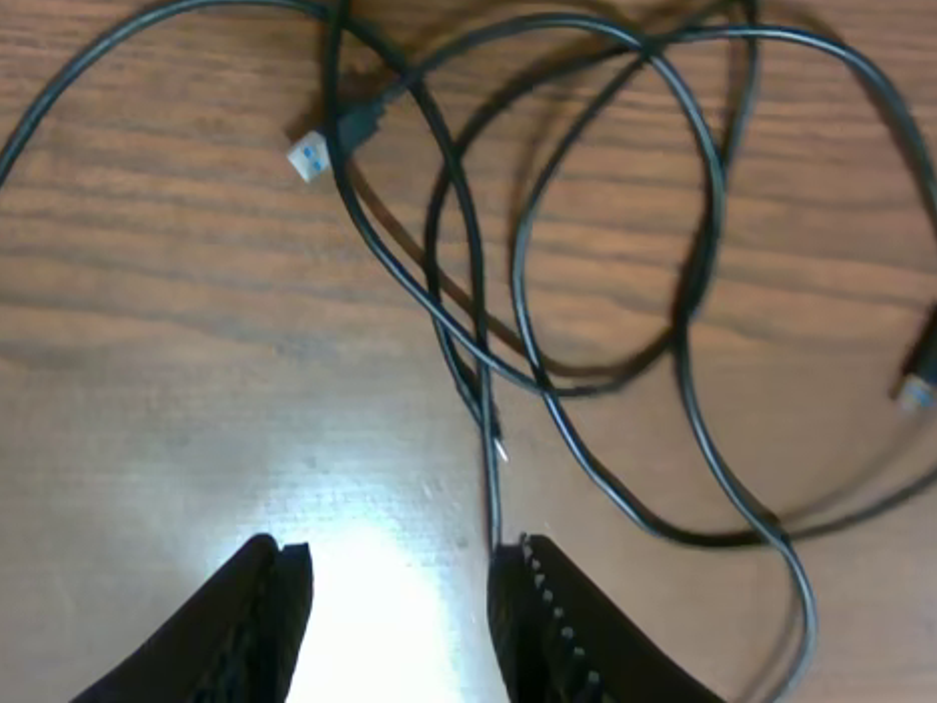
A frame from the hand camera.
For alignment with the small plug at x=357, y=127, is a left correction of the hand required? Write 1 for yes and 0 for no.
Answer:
1
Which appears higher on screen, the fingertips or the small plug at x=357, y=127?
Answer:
the small plug at x=357, y=127
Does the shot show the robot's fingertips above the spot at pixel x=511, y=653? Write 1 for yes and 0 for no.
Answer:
1
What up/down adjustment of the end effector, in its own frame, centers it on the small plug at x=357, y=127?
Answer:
up 4.2 centimetres
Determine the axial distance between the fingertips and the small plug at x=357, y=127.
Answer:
~14.8 centimetres
